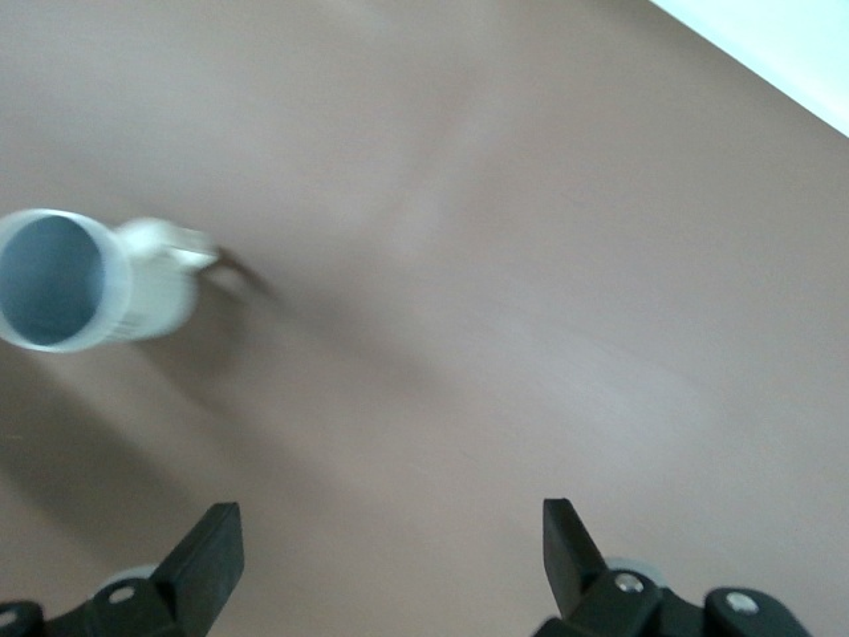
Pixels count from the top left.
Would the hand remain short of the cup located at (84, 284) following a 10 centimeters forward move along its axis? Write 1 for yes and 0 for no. 1
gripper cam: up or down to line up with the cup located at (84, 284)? up
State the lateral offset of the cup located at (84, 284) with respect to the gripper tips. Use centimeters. left: 21.7
